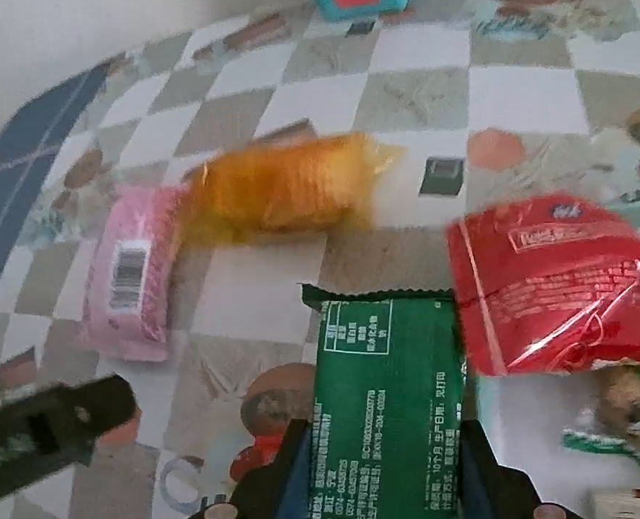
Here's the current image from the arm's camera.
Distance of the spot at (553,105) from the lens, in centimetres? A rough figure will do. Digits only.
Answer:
21
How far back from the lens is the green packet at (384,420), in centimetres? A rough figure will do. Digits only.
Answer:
10
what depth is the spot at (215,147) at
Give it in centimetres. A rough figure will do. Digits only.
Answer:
29
